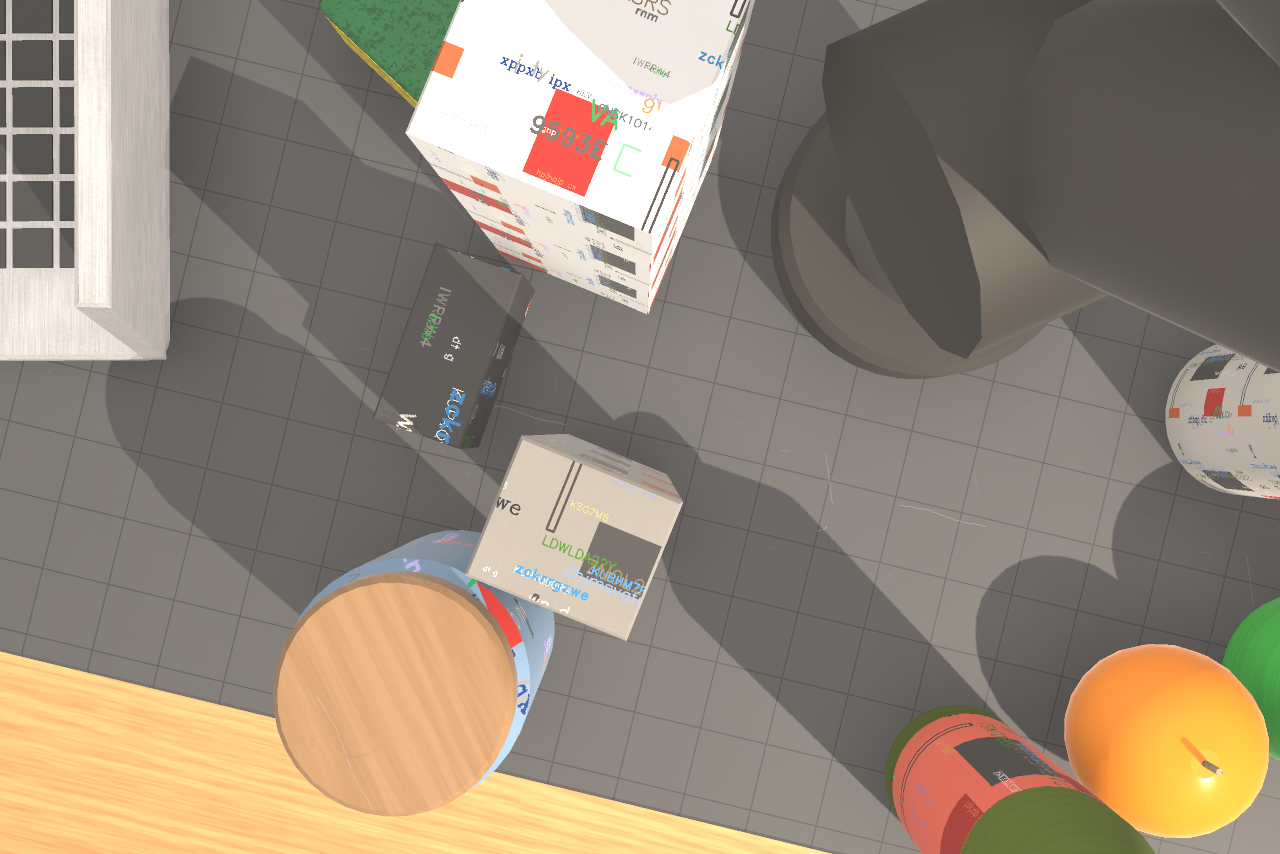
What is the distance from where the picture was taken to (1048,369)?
1.573 feet

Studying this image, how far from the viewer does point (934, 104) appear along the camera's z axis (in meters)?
0.265

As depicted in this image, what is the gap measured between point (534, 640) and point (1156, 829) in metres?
0.241

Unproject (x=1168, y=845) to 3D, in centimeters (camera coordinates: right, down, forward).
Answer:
(21.9, 17.3, 47.9)

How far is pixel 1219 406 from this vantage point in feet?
1.408

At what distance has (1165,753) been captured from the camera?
1.359ft

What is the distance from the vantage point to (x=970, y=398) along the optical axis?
47.9 centimetres

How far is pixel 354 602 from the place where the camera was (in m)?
0.349

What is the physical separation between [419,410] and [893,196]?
7.83 inches

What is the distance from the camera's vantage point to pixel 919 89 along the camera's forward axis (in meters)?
0.267

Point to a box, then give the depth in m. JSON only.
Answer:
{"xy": [577, 531], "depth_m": 0.292}

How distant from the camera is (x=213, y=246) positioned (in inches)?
18.89

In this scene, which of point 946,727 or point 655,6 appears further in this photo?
point 946,727

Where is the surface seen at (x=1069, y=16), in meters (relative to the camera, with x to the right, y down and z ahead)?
(0.098, -0.094, 0.265)

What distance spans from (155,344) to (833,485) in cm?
26.7

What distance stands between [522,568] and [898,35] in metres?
0.160

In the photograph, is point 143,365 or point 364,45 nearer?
point 364,45

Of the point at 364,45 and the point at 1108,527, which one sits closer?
the point at 364,45
